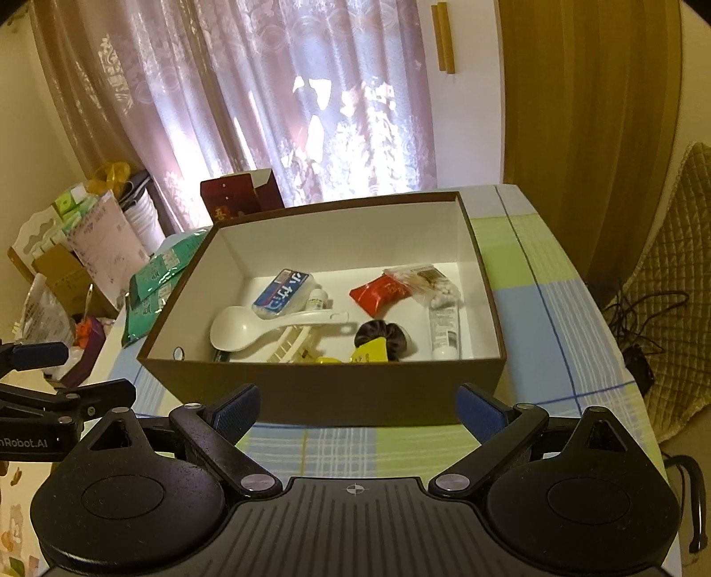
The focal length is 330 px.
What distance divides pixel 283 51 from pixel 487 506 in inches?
58.70

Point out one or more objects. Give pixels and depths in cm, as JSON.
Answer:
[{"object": "dark red carton", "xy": [240, 193], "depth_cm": 43.7}, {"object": "white spoon", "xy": [249, 331], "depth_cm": 42.3}, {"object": "white tube", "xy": [443, 326], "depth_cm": 36.4}, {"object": "blue pack", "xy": [282, 293], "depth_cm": 43.6}, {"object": "red sachet", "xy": [382, 293], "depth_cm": 41.4}]

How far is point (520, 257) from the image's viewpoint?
0.446 metres

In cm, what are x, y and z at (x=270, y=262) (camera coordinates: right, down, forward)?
(-13.0, -6.7, 49.0)

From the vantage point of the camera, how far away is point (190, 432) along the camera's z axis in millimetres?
73

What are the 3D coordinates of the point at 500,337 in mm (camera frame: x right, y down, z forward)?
(108, 23, 233)

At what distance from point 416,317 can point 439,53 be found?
2.689 feet

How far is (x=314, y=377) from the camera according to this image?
255 millimetres

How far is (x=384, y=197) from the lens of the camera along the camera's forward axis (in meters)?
0.398

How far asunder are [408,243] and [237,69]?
1224mm

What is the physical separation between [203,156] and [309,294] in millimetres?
1233

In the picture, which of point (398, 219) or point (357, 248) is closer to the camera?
point (398, 219)

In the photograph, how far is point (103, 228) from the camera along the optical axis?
3.251ft

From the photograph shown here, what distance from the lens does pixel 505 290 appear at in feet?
1.353

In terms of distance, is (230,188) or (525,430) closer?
(525,430)

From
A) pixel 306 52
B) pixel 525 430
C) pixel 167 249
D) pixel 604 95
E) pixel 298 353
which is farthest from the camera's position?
pixel 306 52

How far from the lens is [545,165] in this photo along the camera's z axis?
0.551 m

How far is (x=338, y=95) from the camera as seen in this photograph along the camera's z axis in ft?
3.877
